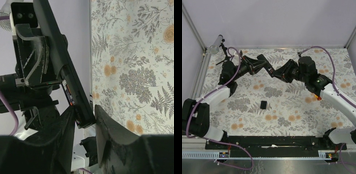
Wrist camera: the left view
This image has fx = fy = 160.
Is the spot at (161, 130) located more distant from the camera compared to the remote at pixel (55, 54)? yep
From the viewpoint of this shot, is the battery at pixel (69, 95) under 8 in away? yep
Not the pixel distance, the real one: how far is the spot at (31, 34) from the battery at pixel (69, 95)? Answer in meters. about 0.135 m
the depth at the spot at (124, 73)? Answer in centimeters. about 51.6 cm
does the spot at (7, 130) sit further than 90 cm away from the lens nope
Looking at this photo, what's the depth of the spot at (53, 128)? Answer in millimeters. about 89 mm
